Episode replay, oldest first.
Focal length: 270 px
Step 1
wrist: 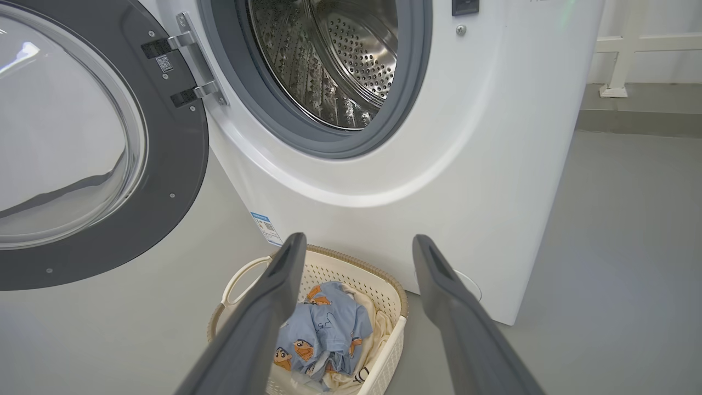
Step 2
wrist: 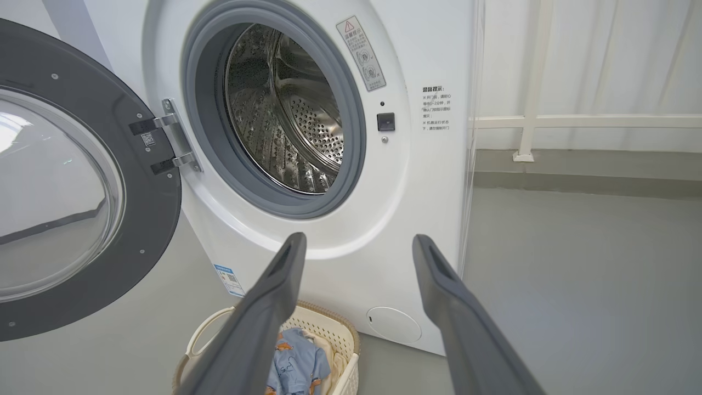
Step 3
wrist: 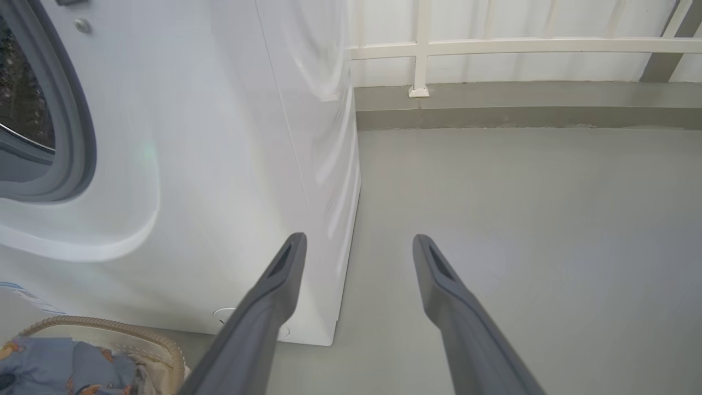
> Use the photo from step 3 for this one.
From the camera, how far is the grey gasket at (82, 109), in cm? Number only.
18.7
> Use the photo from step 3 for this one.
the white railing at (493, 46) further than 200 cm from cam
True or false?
false
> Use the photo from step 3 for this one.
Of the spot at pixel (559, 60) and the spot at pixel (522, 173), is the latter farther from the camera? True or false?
false
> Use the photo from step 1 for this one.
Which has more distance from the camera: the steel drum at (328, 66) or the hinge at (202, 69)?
steel drum
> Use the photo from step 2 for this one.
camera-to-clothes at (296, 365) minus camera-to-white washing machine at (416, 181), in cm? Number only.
9.3
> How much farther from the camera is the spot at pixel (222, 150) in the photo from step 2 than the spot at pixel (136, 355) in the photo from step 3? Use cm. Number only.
14.6
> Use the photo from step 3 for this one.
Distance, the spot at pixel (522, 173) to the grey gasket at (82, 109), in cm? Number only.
80.6
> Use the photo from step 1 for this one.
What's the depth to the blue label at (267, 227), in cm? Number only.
65.4
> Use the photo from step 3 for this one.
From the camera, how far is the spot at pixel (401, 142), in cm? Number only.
85.1
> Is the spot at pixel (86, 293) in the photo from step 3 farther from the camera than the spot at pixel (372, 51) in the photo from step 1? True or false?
false
